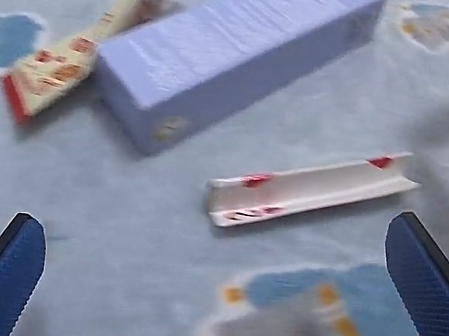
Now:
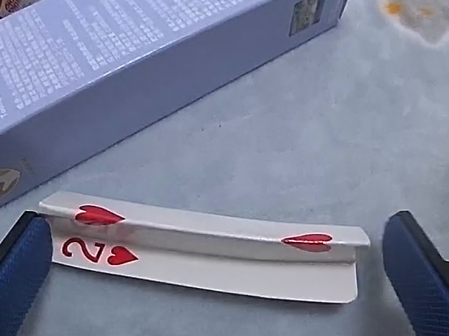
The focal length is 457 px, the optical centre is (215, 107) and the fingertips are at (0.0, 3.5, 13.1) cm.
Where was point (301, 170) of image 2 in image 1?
[362, 126]
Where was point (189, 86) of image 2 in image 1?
[289, 72]
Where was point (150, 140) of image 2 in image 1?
[264, 107]
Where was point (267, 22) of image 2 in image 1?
[336, 33]
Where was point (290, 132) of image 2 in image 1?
[352, 104]
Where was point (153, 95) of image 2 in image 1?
[271, 74]
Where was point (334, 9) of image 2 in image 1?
[370, 27]
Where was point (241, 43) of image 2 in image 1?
[321, 46]
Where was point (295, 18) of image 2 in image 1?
[350, 31]
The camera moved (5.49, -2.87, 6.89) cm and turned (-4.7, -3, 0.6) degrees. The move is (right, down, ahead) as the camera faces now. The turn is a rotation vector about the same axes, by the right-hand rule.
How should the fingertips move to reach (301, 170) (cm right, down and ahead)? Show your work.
In image 1: (362, 126)
Lens distortion: too large to triangulate
Depth by eye ≈ 13.7 cm
Right of the camera = (x - centre x) · depth / focal length = (301 - 215) · 13.7 / 457 = 2.6 cm
Down from the camera = (y - centre y) · depth / focal length = (170 - 107) · 13.7 / 457 = 1.9 cm
From the fingertips = (right, down, depth) - fingertips = (2.6, 1.9, 13.7) - (0.0, 3.5, 13.1) = (2.6, -1.6, 0.6) cm
Between the fingers? maybe
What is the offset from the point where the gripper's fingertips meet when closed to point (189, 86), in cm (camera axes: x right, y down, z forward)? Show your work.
In image 1: (289, 72)
Lens distortion: small
Without the rotation = (289, 72) rotated by (4.7, 3, -0.6) degrees = (314, 32)
Disparity in x = 314 - 189 = 125 px
Pixels from centre = 314 - 215 = 99 px
Depth = (focal length · move right - pixels from centre · move ahead) / disparity = (457 · 5.49 - 99 · 6.89) / 125 = (2508.93 - 682.11) / 125 = 1826.82 / 125 = 14.6 cm
Right of the camera = (x - centre x) · depth / focal length = (189 - 215) · 14.6 / 457 = -0.8 cm
Down from the camera = (y - centre y) · depth / focal length = (86 - 107) · 14.6 / 457 = -0.7 cm
From the fingertips = (right, down, depth) - fingertips = (-0.8, -0.7, 14.6) - (0.0, 3.5, 13.1) = (-0.8, -4.2, 1.5) cm
Between the fingers? no
